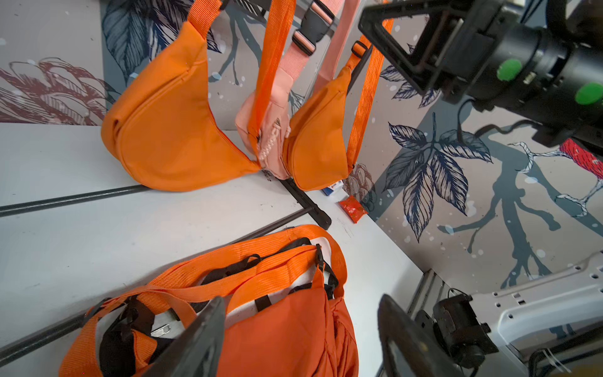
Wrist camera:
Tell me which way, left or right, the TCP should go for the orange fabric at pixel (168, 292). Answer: left
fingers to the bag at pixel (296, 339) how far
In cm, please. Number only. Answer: 27.2
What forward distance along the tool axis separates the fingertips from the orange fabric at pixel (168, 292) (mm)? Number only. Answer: 116
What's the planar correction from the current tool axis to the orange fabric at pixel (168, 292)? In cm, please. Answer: left: 16.4; down: 14.4
